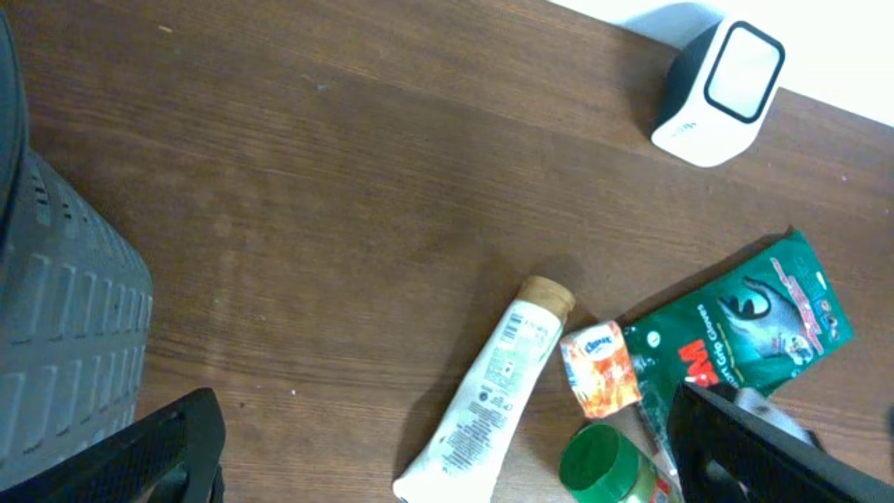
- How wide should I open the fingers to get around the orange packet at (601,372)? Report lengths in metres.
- approximately 0.057 metres
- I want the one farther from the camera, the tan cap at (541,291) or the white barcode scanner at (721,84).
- the white barcode scanner
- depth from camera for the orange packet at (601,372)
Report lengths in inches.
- approximately 15.8 inches
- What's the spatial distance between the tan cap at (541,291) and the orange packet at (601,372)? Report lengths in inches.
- approximately 3.8 inches
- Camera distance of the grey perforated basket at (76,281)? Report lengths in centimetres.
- approximately 17.9 centimetres
